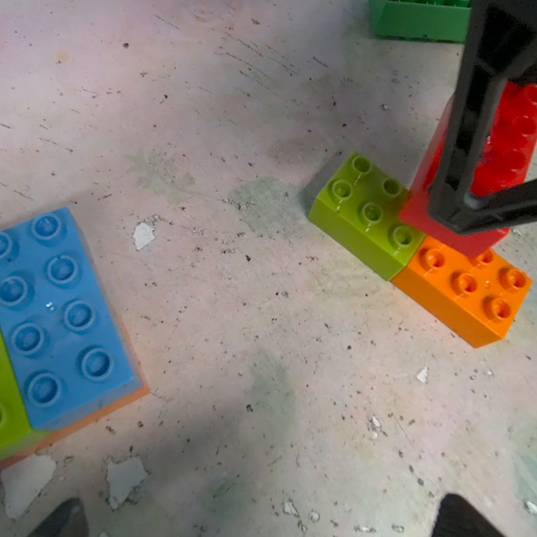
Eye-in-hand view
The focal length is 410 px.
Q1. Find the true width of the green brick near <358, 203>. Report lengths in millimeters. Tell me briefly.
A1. From the image, the width of the green brick near <358, 203> is estimated at 46 millimeters.

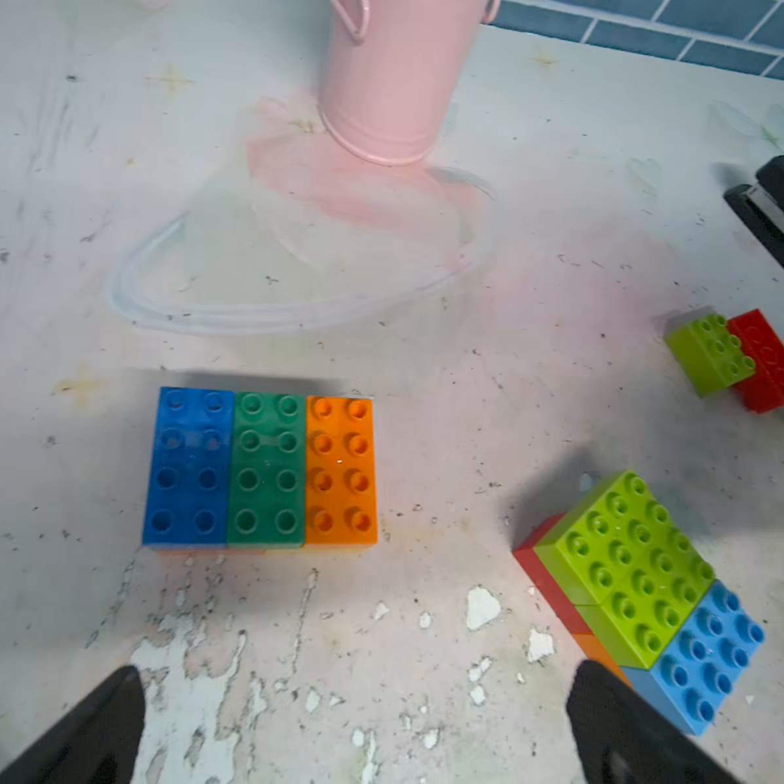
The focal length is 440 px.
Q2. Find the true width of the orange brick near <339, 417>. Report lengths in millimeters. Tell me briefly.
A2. From the image, the width of the orange brick near <339, 417> is estimated at 30 millimeters.

